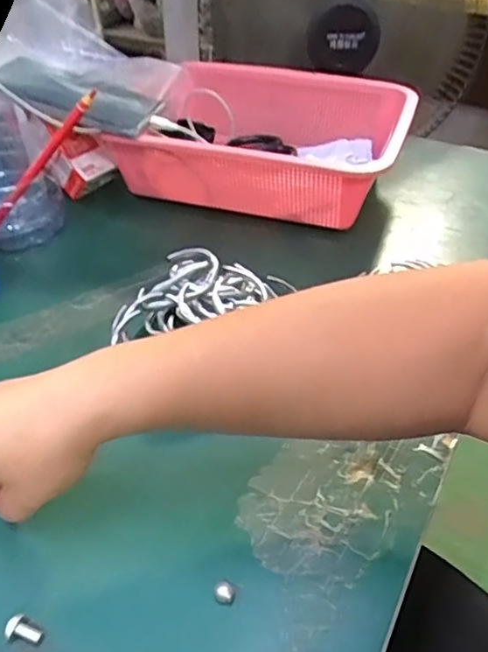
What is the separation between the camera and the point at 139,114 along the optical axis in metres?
0.531

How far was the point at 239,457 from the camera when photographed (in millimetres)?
360

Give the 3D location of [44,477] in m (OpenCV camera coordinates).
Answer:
(-0.098, 0.074, 0.279)

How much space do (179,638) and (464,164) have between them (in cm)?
58.9

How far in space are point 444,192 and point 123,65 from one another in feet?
1.187

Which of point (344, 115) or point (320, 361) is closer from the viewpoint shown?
point (320, 361)

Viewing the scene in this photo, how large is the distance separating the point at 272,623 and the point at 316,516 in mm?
66

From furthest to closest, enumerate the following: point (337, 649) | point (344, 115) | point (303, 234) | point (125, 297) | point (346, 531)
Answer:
point (344, 115) > point (303, 234) > point (125, 297) > point (346, 531) > point (337, 649)

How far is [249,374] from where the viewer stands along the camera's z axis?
0.919 feet

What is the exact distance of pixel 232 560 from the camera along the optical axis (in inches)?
12.22

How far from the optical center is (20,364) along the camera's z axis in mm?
432

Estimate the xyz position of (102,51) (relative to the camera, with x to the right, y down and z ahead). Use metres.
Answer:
(-0.147, -0.285, 0.622)

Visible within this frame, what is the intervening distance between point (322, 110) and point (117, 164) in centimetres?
23.6

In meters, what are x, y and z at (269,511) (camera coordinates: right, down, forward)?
(0.015, 0.110, 0.333)

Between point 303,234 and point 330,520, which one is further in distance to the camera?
point 303,234

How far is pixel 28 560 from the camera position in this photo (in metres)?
0.308

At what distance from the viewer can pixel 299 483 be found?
13.73 inches

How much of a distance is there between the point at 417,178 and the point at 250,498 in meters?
0.453

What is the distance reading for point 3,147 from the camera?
54.9 centimetres

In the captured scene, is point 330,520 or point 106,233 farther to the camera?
point 106,233

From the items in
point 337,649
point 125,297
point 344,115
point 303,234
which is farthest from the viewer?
point 344,115

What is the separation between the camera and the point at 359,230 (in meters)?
0.559

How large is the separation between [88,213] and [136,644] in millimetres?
439
